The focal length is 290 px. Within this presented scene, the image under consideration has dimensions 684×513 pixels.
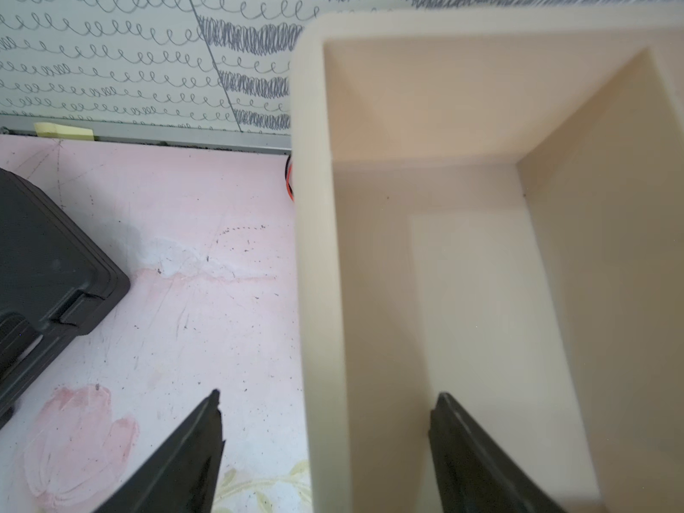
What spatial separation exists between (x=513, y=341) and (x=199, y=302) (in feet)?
1.01

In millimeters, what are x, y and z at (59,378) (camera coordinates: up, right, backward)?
(-123, -304, -295)

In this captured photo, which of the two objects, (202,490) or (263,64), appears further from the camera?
(263,64)

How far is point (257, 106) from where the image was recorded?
349 millimetres

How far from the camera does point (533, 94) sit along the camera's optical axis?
10.4 centimetres

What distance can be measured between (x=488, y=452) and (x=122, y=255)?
39.5cm

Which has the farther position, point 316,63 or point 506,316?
point 506,316

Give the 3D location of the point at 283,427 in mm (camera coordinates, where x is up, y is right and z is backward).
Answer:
(-167, -63, -302)

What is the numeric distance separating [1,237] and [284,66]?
320 millimetres

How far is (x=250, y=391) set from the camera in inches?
12.10

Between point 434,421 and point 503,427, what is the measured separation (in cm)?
3.8

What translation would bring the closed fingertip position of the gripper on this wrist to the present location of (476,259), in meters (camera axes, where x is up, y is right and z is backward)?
(0.047, 0.063, -0.033)

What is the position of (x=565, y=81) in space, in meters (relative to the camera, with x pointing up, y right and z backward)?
(0.056, 0.075, -0.101)

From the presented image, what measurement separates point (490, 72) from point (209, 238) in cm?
32.6

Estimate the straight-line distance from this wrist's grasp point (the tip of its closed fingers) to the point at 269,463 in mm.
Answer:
256

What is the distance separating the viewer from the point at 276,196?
0.36 meters

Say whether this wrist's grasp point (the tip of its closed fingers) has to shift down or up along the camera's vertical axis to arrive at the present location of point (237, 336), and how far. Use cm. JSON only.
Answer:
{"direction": "down", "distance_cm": 3.5}

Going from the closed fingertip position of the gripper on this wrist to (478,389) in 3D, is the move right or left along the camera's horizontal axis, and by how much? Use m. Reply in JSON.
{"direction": "right", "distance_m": 0.060}

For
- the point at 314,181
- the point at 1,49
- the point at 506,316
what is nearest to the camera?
the point at 314,181

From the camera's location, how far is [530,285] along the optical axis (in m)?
0.13

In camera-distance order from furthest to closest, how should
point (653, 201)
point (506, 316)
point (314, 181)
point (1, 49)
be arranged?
point (1, 49) > point (506, 316) > point (653, 201) > point (314, 181)

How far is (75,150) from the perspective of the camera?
13.95 inches

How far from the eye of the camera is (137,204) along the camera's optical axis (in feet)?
1.13

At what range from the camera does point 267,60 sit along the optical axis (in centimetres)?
28.8

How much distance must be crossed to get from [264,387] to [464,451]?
0.889ft

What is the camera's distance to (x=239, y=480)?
0.29 metres

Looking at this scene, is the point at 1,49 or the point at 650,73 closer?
the point at 650,73
